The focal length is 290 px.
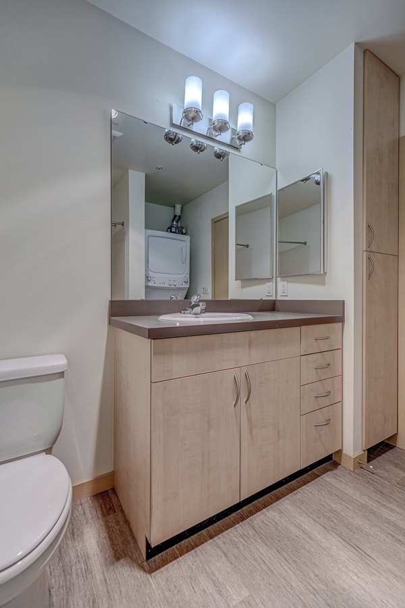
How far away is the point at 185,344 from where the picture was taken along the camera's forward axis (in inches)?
43.6

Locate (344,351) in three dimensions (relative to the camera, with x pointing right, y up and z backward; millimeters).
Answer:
(849, -284, -1737)

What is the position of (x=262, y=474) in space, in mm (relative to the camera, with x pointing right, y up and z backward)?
(281, -803, -1369)

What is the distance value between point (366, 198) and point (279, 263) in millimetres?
680

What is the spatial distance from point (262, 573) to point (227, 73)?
260 cm

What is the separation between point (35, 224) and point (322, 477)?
78.0 inches

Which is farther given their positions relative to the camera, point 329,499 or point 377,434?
point 377,434

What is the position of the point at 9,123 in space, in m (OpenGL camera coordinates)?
(-0.84, 0.78, -1.27)

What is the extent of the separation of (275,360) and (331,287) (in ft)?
2.35

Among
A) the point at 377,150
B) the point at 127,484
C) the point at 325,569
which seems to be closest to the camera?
the point at 325,569

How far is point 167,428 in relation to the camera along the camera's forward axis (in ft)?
3.54

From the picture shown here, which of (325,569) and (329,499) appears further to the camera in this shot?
(329,499)

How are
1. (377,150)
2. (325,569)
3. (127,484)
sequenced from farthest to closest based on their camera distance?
1. (377,150)
2. (127,484)
3. (325,569)

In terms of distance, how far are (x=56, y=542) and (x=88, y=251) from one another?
1.14m

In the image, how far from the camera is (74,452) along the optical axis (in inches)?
56.9

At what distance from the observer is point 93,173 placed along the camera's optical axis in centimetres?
146

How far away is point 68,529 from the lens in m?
1.26

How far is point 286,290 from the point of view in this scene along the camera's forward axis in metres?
2.13

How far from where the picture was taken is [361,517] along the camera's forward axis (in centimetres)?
134

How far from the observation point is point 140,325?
113 centimetres

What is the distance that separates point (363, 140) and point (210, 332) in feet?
4.98

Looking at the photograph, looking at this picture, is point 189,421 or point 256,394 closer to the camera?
point 189,421

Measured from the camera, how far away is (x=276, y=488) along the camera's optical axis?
1525mm
